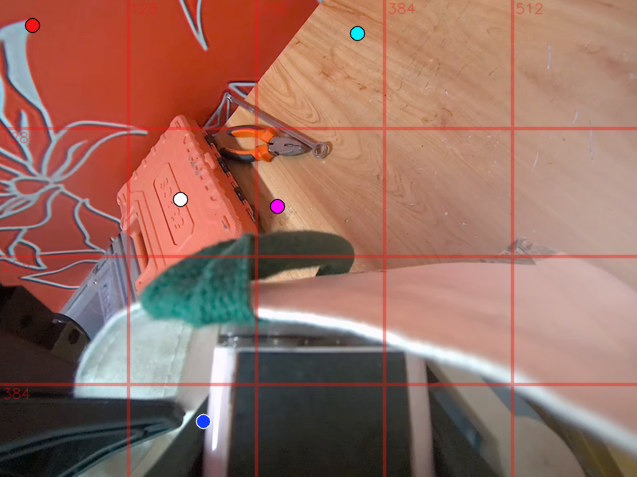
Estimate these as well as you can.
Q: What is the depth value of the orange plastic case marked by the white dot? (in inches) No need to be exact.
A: 15
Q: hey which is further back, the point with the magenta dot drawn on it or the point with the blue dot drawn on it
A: point with the magenta dot drawn on it
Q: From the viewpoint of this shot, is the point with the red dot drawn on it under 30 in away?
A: Yes.
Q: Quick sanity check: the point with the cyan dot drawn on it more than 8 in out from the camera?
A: Yes.
